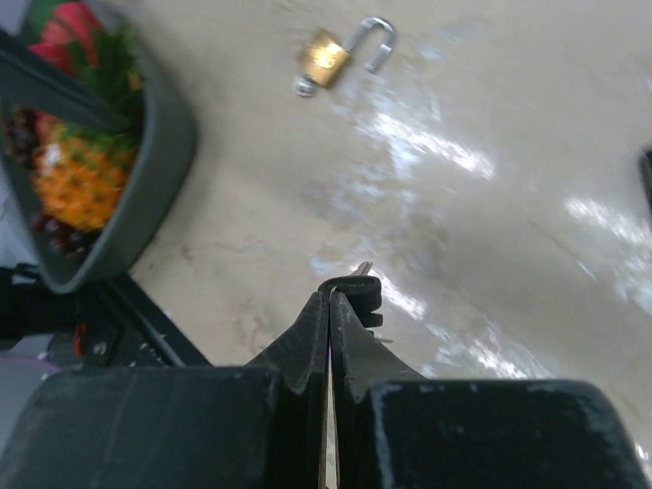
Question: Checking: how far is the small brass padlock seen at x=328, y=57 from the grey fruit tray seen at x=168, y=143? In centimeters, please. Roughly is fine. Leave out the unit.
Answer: 16

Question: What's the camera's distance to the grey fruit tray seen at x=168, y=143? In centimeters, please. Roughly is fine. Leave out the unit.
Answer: 36

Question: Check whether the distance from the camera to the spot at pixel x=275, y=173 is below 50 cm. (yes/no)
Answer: yes

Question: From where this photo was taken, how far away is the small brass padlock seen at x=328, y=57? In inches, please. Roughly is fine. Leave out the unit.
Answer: 12

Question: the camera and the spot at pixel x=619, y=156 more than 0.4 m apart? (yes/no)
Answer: no

